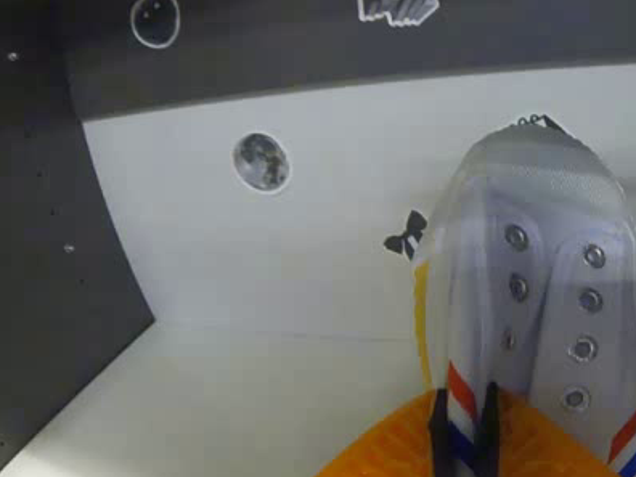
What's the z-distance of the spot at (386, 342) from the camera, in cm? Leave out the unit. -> 34.6
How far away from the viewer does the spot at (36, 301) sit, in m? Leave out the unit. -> 0.321
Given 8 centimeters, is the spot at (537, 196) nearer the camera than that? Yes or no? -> No
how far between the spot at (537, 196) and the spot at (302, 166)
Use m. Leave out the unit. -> 0.176
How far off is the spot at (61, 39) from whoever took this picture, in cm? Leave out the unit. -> 32.3
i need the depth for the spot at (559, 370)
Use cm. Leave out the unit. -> 13.6
